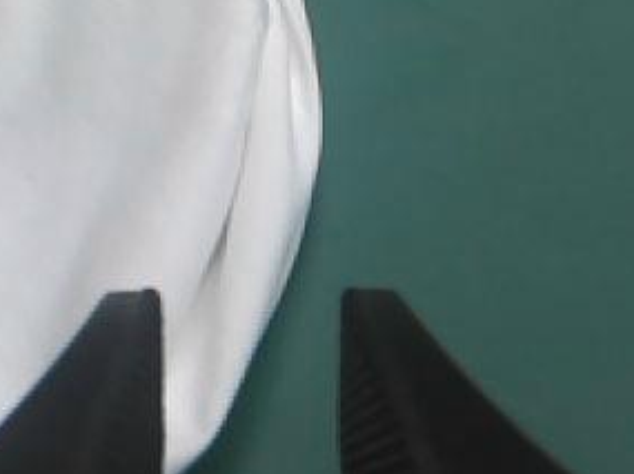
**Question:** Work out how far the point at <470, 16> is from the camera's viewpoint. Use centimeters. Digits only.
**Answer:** 37.5

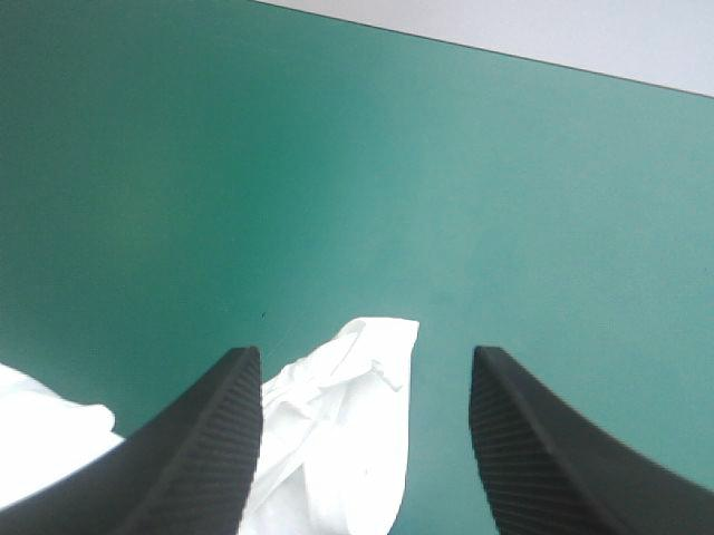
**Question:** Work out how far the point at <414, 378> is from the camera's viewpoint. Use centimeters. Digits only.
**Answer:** 34.3

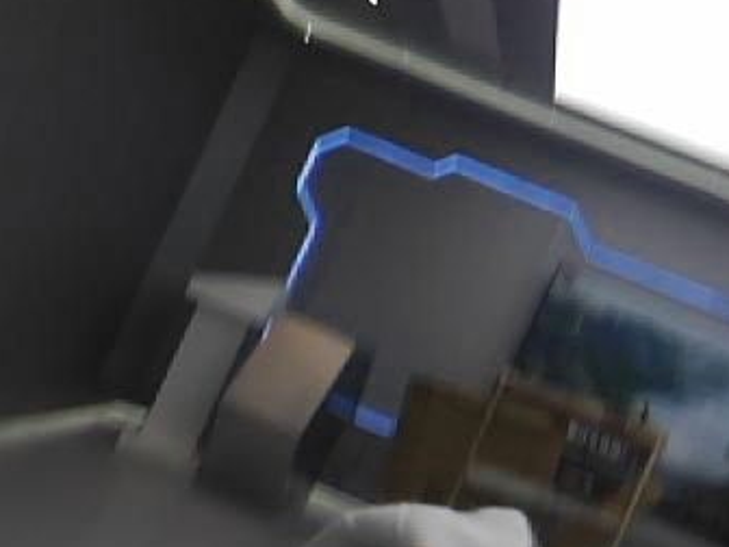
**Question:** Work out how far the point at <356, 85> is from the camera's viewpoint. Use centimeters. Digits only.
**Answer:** 578.9

